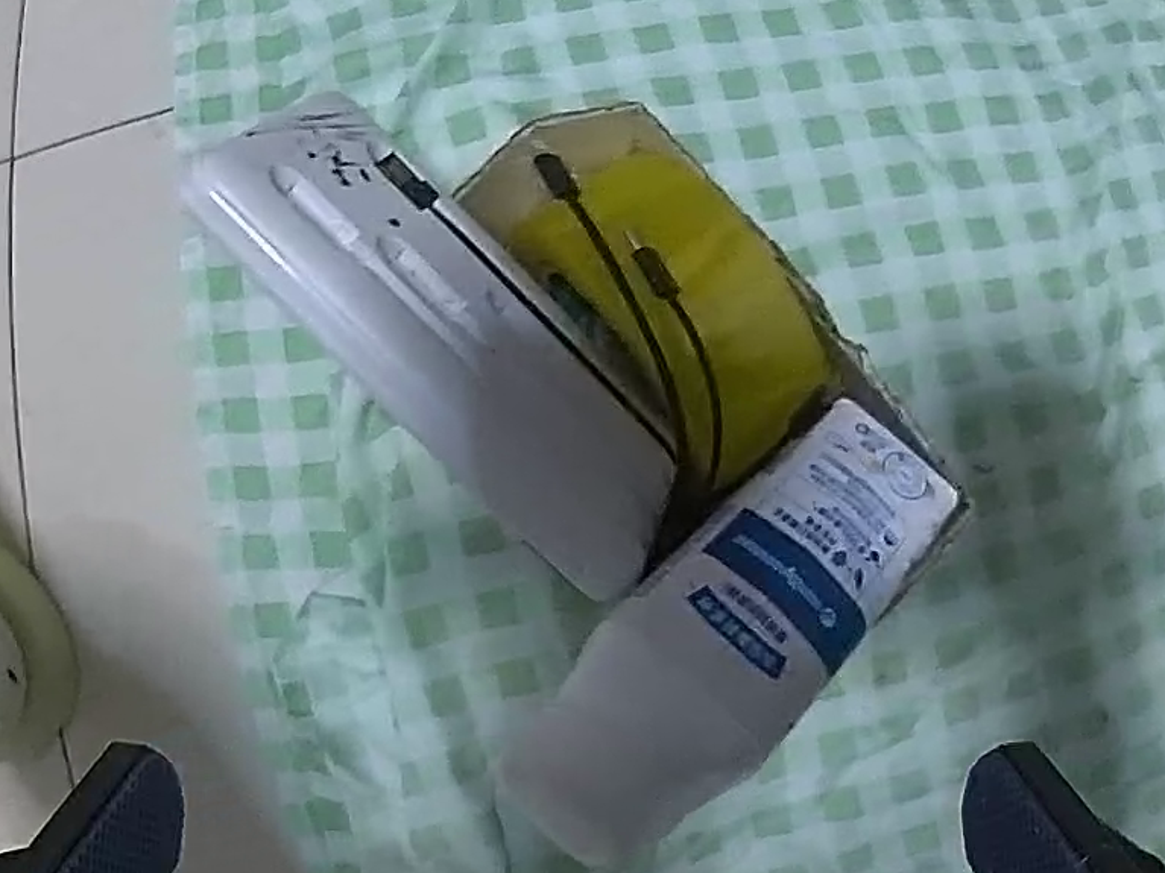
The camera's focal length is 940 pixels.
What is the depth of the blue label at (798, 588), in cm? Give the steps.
Actual span ≈ 4.0 cm
Edge pixels: (730, 521), (856, 645)
Apparent span = sqrt((856 - 730)^2 + (645 - 521)^2) = 177 px
Depth = focal length * actual span / apparent span = 940 * 4.0 / 177 = 21.2 cm
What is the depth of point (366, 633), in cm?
32.1
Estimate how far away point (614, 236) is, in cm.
22.4
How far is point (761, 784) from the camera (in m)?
0.314
